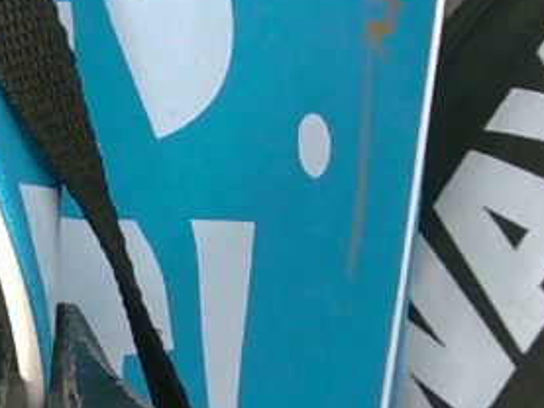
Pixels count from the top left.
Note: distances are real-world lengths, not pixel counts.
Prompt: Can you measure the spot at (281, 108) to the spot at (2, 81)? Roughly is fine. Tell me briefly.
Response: About 0.10 metres, straight-line.

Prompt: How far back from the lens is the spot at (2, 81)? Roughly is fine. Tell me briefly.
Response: Estimated at 0.12 metres.

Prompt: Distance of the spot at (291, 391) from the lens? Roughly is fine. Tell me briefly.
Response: About 0.21 metres.

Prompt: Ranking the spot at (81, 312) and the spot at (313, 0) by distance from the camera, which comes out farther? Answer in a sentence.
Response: The farther one is the spot at (313, 0).

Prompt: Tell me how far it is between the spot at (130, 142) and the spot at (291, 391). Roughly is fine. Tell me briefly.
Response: Somewhere around 0.08 metres.

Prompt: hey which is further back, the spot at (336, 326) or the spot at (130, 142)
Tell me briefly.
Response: The spot at (336, 326), I'd say.

